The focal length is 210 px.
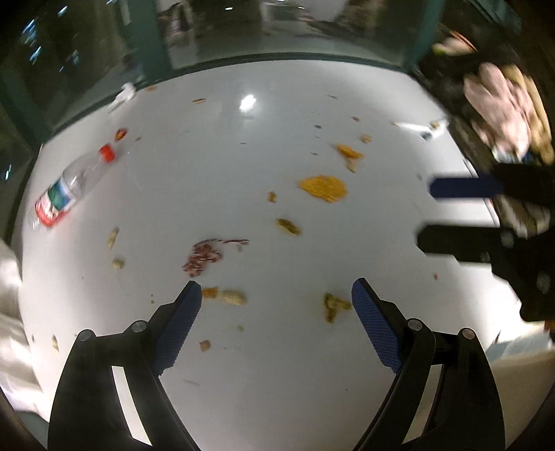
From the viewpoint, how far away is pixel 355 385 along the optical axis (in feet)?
0.55

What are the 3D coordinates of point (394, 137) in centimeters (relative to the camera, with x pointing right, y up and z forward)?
(22.3, 16.7, 33.1)

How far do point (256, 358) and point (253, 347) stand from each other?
0.01 metres

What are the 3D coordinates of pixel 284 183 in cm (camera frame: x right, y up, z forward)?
(1.2, 5.6, 27.1)

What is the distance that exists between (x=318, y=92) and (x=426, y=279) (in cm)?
39.7

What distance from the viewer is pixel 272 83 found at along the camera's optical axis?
0.39 m

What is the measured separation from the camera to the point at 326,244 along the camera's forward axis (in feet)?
0.78

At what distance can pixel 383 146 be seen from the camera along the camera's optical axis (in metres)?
0.32

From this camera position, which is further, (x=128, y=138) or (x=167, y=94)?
(x=167, y=94)

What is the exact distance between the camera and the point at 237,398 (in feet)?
0.53

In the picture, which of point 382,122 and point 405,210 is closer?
point 405,210

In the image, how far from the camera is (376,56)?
1.546 ft

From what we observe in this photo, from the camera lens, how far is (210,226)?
0.789ft

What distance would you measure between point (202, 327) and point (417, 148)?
0.45m

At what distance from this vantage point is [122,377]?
0.504 feet

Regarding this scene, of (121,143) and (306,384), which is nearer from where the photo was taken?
(306,384)

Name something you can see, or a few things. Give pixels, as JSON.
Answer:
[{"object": "string", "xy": [203, 255]}, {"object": "bottle", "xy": [69, 187]}]

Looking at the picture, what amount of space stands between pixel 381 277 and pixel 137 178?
1.181 feet
